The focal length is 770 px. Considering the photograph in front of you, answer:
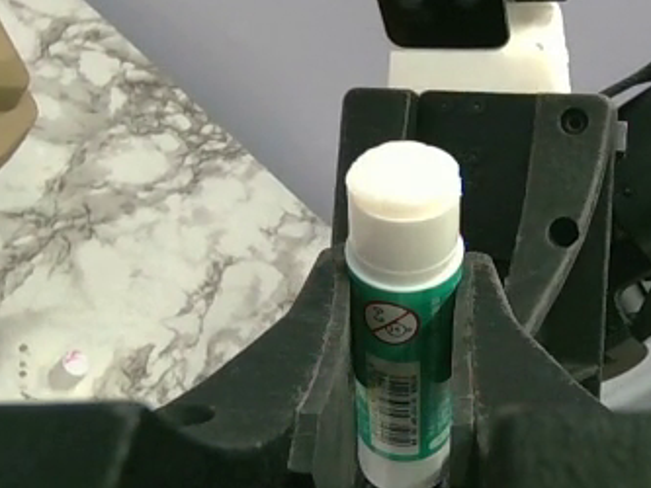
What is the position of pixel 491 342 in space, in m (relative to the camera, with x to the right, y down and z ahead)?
(0.021, 0.012, 0.097)

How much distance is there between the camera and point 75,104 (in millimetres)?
760

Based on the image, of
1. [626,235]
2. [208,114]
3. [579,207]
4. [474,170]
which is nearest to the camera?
[579,207]

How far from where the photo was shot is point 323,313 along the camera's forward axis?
0.112m

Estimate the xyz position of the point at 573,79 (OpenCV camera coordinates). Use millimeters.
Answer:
(255, -170, 752)

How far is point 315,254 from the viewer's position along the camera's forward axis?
0.856m

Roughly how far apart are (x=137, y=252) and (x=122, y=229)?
0.025 metres

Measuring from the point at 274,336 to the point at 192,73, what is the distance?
839 mm

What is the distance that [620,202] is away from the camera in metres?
0.275

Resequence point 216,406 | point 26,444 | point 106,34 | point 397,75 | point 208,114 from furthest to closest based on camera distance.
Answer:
point 208,114 → point 106,34 → point 397,75 → point 216,406 → point 26,444

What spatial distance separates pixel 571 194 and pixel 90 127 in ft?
2.083

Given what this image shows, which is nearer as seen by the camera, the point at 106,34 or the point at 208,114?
the point at 106,34

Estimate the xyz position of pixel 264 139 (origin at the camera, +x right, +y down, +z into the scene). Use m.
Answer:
(-0.069, -0.124, 0.915)

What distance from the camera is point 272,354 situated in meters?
0.097

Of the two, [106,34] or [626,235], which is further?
[106,34]

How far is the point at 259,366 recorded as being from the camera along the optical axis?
3.69 inches

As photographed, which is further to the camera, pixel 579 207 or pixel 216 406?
pixel 579 207

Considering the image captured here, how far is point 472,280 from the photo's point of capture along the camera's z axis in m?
0.126

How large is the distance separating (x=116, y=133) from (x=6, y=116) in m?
0.341

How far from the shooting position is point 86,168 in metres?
0.721

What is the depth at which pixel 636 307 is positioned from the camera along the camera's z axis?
339 mm

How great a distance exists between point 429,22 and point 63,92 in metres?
0.597

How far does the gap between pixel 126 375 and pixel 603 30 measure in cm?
53.4
